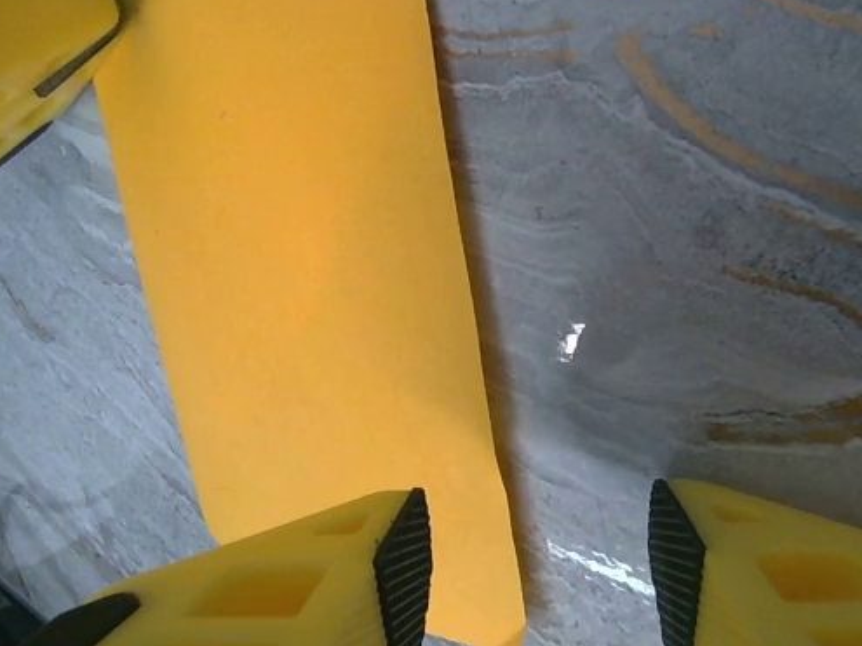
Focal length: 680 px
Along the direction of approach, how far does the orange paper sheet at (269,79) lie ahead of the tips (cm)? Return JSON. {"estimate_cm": 4.8}
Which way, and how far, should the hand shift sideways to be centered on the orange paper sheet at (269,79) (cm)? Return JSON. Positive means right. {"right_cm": -4.5}
